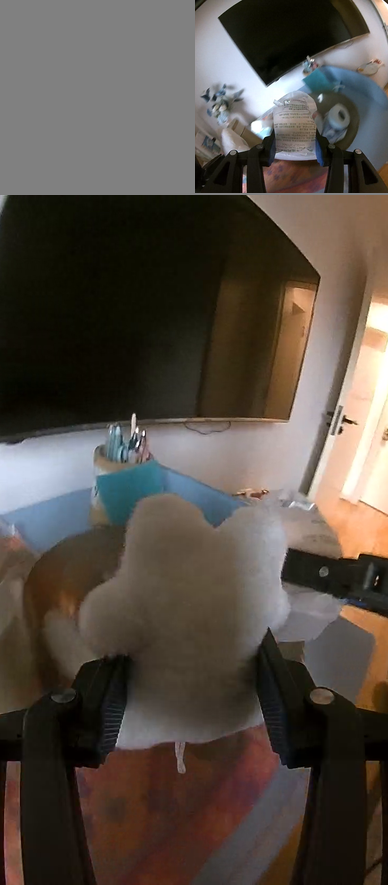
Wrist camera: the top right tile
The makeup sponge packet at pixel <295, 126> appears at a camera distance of 0.098 meters.
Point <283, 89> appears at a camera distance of 0.590 meters.
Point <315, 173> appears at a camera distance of 0.169 meters.
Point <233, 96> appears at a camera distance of 0.515 meters.
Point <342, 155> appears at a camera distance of 0.055 meters.
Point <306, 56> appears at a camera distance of 0.440 meters.
